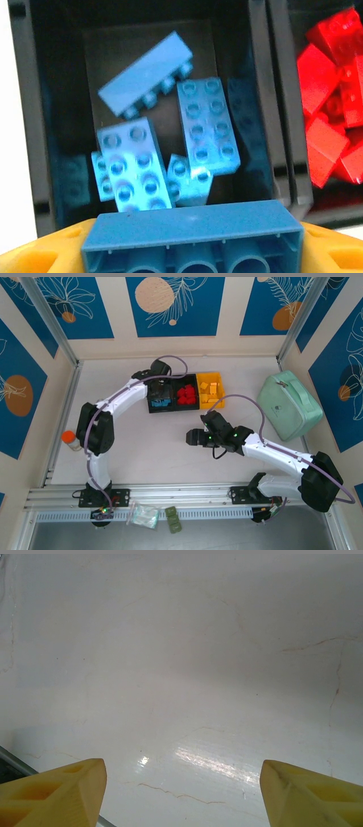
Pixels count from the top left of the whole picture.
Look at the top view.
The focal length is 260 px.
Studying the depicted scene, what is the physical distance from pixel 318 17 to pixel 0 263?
0.242 m

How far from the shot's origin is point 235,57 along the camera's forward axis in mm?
151

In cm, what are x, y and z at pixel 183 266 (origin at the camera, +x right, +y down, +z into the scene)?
(0.1, 3.9, 7.6)

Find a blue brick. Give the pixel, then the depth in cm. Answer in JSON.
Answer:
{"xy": [192, 235], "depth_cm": 7.4}

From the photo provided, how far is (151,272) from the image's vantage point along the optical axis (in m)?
0.081

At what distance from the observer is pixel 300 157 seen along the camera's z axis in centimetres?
12.2

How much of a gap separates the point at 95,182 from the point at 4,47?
12.1 cm

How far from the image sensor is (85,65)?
193 millimetres

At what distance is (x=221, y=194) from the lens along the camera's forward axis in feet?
0.638

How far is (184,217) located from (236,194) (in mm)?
111

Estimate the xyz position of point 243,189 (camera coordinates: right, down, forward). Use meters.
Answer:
(0.040, 0.034, 0.165)

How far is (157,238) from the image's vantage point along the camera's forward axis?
0.074 metres

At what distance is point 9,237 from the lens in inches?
7.58

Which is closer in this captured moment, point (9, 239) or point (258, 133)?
point (258, 133)

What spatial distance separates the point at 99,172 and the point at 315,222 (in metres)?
0.141

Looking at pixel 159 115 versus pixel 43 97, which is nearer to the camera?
pixel 43 97

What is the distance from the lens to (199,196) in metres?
0.173

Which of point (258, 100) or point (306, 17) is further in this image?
point (306, 17)
